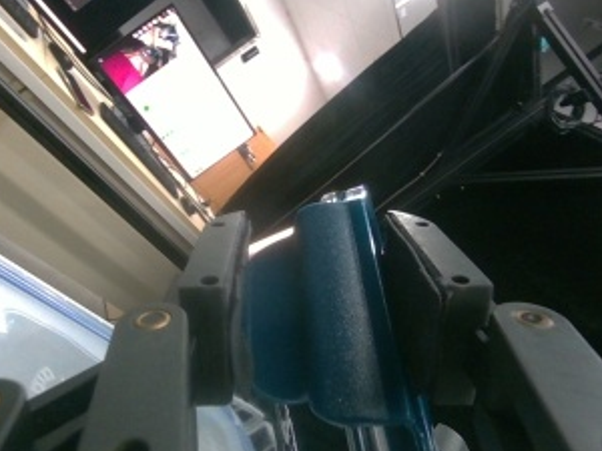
Question: Need depth of the spot at pixel <570, 255> from the camera.
Answer: 1489 mm

Question: Is the spot at pixel <306, 51> more remote from the camera than the spot at pixel <227, 315>? (yes/no)
Answer: yes

Question: Compute the norm of the vector from the spot at pixel <366, 219> to the spot at pixel <474, 331>.
Answer: 38 mm

Question: Tell me the distance from the camera to the spot at pixel <474, 331>.
Answer: 79 mm

Question: Could you work out the distance between the spot at pixel <440, 327> and the spot at pixel <135, 241>?
Answer: 1745 mm

Question: Does the spot at pixel <366, 219> lie farther from the camera than the spot at pixel <135, 241>? (yes/no)
Answer: no

Question: Depth estimate for the spot at pixel <440, 327>, please.
Answer: 79 mm

